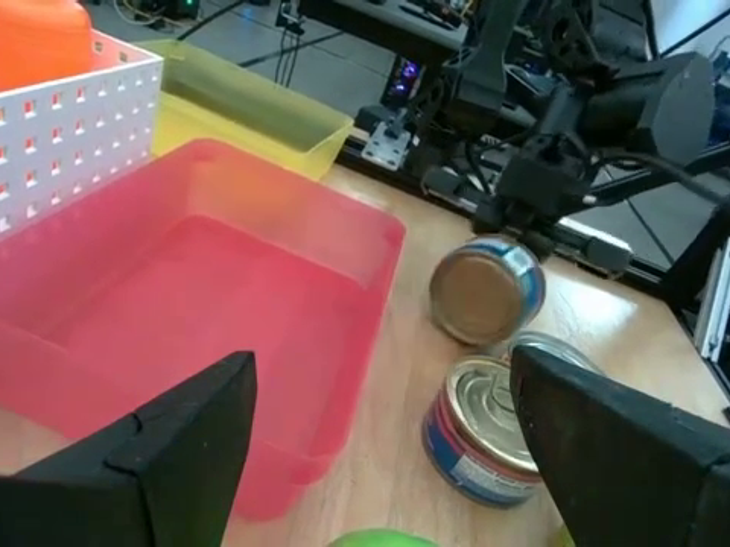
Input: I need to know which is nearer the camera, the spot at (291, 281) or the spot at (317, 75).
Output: The spot at (291, 281), I think.
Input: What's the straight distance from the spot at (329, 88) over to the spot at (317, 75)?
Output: Around 15.5cm.
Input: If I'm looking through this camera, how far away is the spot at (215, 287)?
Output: I'd estimate 35.7cm.
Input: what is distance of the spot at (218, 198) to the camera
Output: 41.2cm from the camera.
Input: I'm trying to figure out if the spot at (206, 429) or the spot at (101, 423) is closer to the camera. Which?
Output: The nearer one is the spot at (206, 429).
